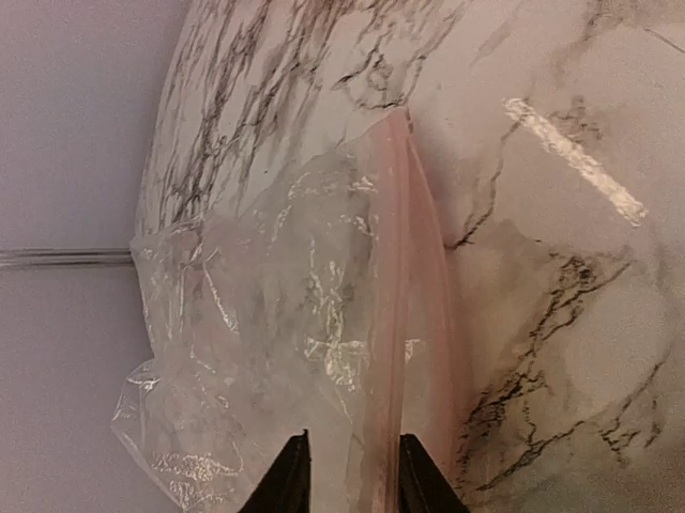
which is deeper the point at x=360, y=161 or the point at x=280, y=293
Return JSON.
=> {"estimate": "point at x=280, y=293"}
which is deeper the point at x=469, y=160 or the point at x=411, y=462
Return JSON.
=> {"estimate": "point at x=469, y=160"}
which is deeper the point at x=84, y=403 or the point at x=606, y=21
Return JSON.
=> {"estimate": "point at x=84, y=403"}
What's the distance from my viewpoint to the point at x=587, y=196? Report lengths in centimetres. Roughly is fine. Return JSON.
=> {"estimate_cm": 8}
What is the distance between the point at x=469, y=160 and the point at x=411, y=462, measured point to point? Report lengths in centimetres. Roughly is fine. Return JSON.
=> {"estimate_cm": 9}
If I drew a straight line from the point at x=587, y=196 to the point at x=606, y=21, how long would it be? Report lengths in centimetres. Roughly is fine. Return JSON.
=> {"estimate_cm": 5}
